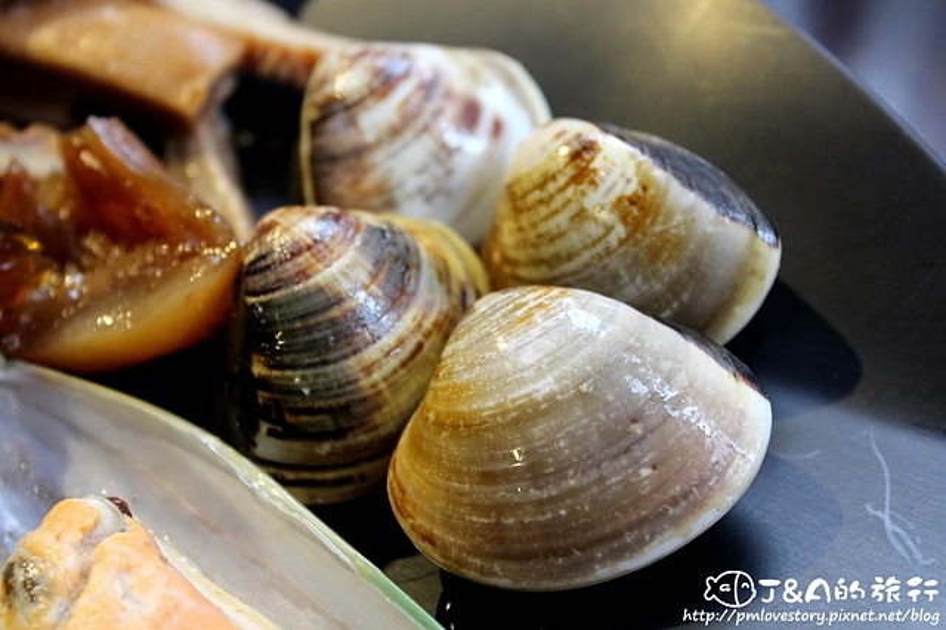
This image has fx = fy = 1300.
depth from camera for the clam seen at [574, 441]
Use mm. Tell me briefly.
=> The clam seen at [574, 441] has a depth from the camera of 143 mm.
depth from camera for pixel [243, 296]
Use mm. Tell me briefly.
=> Pixel [243, 296] has a depth from the camera of 166 mm.
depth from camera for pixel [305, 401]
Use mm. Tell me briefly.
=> Pixel [305, 401] has a depth from the camera of 164 mm.
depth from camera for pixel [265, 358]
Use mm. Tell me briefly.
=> Pixel [265, 358] has a depth from the camera of 165 mm.
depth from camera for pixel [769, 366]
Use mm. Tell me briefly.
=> Pixel [769, 366] has a depth from the camera of 174 mm.
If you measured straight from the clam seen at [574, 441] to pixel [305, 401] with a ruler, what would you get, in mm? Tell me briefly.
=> Going straight from the clam seen at [574, 441] to pixel [305, 401] covers 39 mm.
